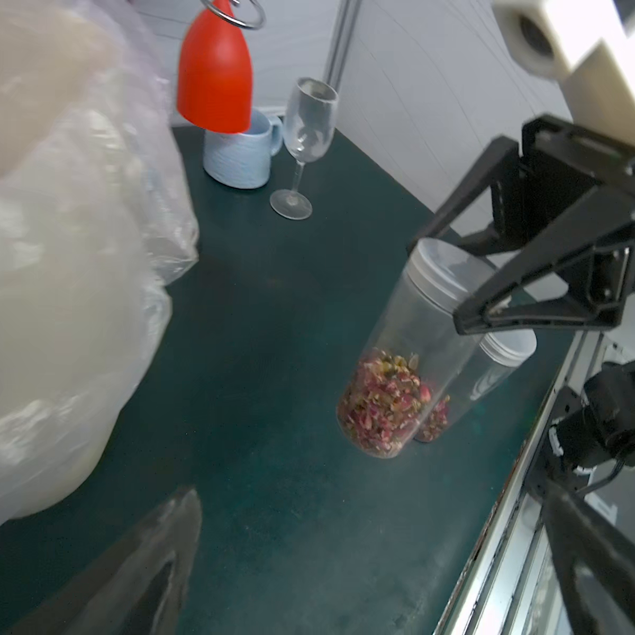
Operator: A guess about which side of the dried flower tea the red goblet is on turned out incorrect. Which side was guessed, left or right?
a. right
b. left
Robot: a
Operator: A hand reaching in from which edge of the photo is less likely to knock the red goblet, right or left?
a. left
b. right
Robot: b
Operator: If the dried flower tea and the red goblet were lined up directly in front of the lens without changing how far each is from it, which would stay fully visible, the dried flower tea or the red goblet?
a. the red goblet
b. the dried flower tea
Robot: b
